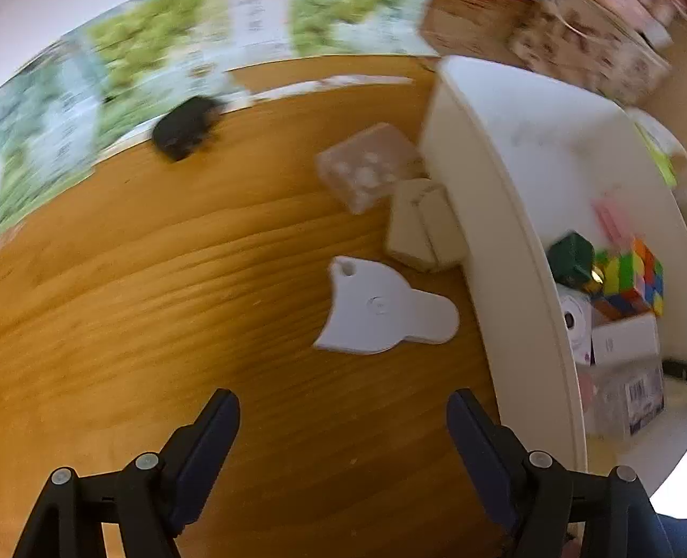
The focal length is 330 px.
The actual distance between the spot at (250, 422) and the spot at (312, 207) is close to 15 centimeters.
Seen from the camera, the spot at (471, 370) lies at a depth of 20 centimeters.
From where the picture was taken, the spot at (483, 375) is about 20 centimeters away.
